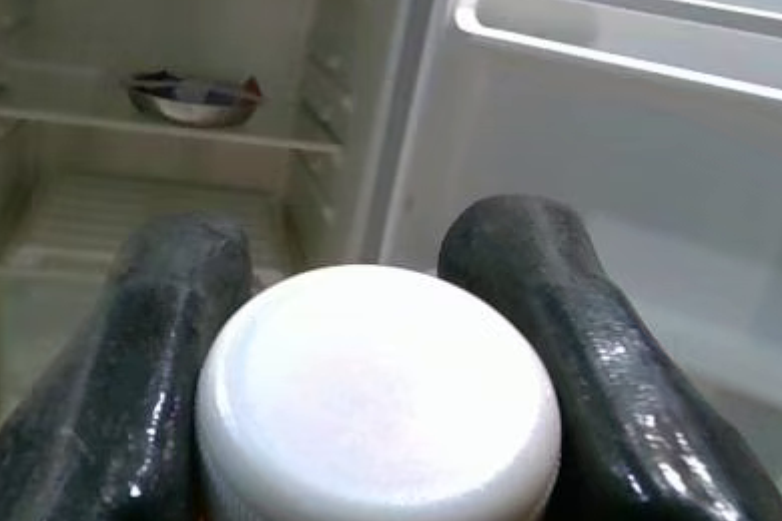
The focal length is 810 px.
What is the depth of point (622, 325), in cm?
6.9
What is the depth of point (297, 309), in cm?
7.1
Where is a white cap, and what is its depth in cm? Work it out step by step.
Position in the image: (375, 459)
Edges: (201, 469), (558, 469)
Span in pixels = 558 - 201 = 357 px
True span: about 2.8 cm
Depth = focal length * true span / span in pixels = 810 * 2.8 / 357 = 6.4 cm
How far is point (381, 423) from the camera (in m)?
0.062
